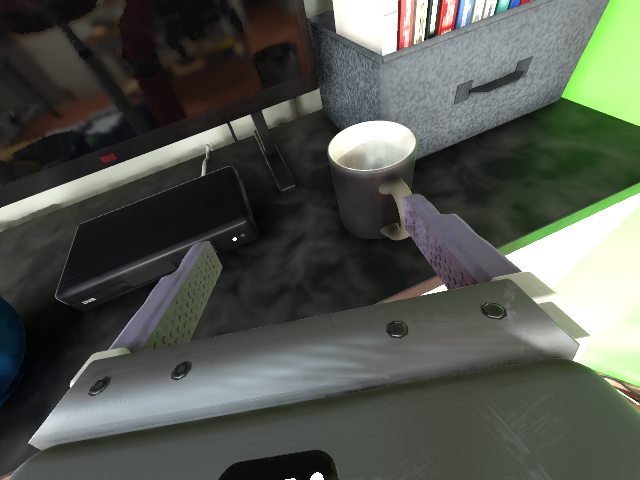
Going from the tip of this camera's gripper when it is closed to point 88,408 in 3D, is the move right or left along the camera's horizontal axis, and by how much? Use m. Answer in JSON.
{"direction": "left", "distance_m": 0.044}

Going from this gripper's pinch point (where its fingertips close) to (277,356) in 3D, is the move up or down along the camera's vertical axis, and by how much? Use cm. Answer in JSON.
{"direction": "down", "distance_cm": 3.0}

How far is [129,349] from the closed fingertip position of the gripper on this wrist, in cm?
9.5

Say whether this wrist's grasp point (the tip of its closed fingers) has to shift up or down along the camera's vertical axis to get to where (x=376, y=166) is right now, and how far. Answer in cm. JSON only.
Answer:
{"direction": "up", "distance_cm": 7.9}

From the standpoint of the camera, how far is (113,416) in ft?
0.181

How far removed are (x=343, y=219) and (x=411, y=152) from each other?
10.2cm

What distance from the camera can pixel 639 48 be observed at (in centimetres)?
34.1

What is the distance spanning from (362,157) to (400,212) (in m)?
0.104

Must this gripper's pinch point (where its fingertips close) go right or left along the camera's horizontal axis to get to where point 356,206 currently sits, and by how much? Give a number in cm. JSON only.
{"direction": "right", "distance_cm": 4.2}

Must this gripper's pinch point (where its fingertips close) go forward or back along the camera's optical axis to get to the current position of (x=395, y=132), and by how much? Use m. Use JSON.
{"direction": "forward", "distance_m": 0.102}

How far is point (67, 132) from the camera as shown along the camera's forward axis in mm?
293

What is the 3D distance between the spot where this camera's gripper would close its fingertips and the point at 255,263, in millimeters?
165

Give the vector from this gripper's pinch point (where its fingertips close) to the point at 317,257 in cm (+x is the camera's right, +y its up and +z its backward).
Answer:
(0.5, -2.3, -13.7)

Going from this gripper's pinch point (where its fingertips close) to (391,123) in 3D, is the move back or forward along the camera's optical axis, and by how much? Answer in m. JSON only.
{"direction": "forward", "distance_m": 0.099}

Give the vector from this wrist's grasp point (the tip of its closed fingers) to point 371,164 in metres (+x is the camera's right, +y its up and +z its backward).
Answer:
(0.065, 0.081, -0.143)

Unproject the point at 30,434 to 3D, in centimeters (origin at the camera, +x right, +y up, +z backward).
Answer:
(-25.4, -17.1, -23.1)

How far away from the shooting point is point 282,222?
1.091ft

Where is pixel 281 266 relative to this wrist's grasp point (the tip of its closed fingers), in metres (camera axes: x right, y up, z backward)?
(-0.035, -0.033, -0.138)

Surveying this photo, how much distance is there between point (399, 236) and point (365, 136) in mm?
112

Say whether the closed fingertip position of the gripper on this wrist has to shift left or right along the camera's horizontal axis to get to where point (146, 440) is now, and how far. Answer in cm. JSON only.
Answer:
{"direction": "left", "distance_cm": 2.5}
